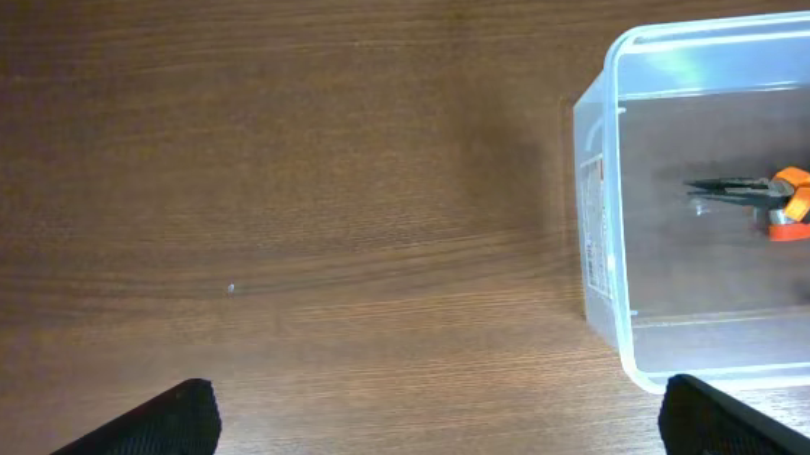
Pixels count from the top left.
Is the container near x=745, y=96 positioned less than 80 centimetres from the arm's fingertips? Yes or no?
Yes
